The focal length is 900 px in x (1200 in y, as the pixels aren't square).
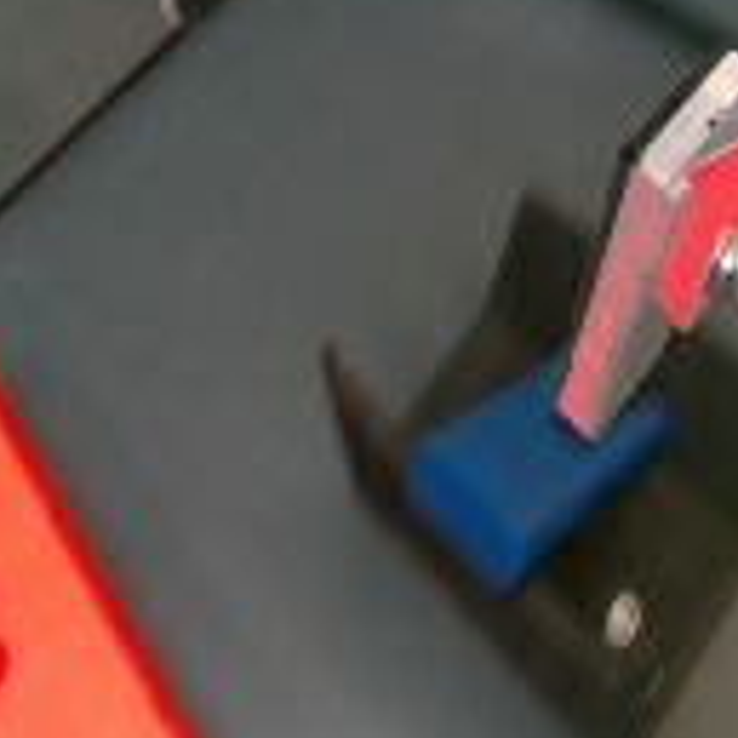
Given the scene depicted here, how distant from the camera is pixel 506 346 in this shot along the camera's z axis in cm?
35.2

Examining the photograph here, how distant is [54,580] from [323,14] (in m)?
0.260

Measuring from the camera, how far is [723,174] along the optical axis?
0.097 metres

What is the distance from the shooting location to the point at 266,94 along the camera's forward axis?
434mm

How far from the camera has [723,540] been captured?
31.0cm

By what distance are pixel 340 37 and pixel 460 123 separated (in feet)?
0.249

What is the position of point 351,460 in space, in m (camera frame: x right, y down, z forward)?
(-0.006, 0.024, 0.317)

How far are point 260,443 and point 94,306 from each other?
0.098 metres

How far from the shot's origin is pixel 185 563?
0.339 m

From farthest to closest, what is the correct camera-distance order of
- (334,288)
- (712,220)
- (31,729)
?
1. (334,288)
2. (31,729)
3. (712,220)

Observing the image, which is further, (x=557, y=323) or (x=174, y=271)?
(x=174, y=271)

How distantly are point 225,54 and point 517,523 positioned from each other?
27.5 centimetres

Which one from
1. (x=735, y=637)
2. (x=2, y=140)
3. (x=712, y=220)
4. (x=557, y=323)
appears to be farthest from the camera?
(x=2, y=140)

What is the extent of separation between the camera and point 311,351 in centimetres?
37.0

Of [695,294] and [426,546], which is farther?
[426,546]

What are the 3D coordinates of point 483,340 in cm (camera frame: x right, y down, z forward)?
(4.4, -0.9, 35.4)

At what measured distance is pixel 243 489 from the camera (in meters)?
0.349

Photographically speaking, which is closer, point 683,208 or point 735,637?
point 683,208

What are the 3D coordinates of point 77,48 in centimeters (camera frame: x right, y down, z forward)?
(-14.3, -11.8, 42.9)

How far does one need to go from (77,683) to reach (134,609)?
0.062 m

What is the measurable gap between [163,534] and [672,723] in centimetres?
18.8

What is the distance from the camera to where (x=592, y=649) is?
0.801 feet

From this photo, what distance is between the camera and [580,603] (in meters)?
0.308
